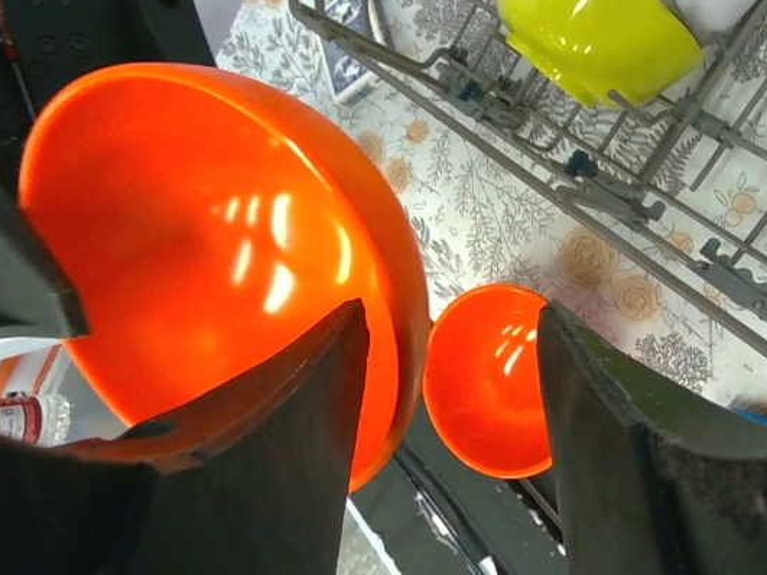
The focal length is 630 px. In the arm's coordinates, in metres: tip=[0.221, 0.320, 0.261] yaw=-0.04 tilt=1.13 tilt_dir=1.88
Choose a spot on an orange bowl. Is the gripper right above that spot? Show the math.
Orange bowl: at (215, 214)
Going straight down, the gripper lands at: (450, 312)
Error right in the image: about -0.073 m
Error up in the image: about 0.029 m
Image right, in the arm's axes = (cos(yaw), sin(yaw)) = (cos(-0.04), sin(-0.04)) = (0.999, -0.040)
Image up, in the arm's axes = (-sin(yaw), cos(yaw)) = (0.040, 0.999)
Move = error right * image right + error up * image up = -0.073 * (0.999, -0.040) + 0.029 * (0.040, 0.999) = (-0.072, 0.032) m
Goal = tip + move = (0.221, 0.320) + (-0.072, 0.032) = (0.149, 0.352) m
Distance to move = sqrt((-0.072)^2 + 0.032^2) = 0.079 m
Lined up (within 0.02 m)? 0.079 >= 0.02, so no
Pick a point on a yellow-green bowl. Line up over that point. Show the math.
Yellow-green bowl: at (594, 29)
Going straight down, the gripper lands at: (450, 312)
Error right in the image: about -0.014 m (as if seen from straight overhead; perspective puts the point's pixel right of the landing spot)
Error up in the image: about 0.126 m
Image right, in the arm's axes = (cos(yaw), sin(yaw)) = (cos(-0.04), sin(-0.04)) = (0.999, -0.040)
Image up, in the arm's axes = (-sin(yaw), cos(yaw)) = (0.040, 0.999)
Move = error right * image right + error up * image up = -0.014 * (0.999, -0.040) + 0.126 * (0.040, 0.999) = (-0.009, 0.126) m
Goal = tip + move = (0.221, 0.320) + (-0.009, 0.126) = (0.212, 0.446) m
Distance to move = sqrt((-0.009)^2 + 0.126^2) = 0.126 m
Already lined up (within 0.02 m)? 0.126 >= 0.02, so no
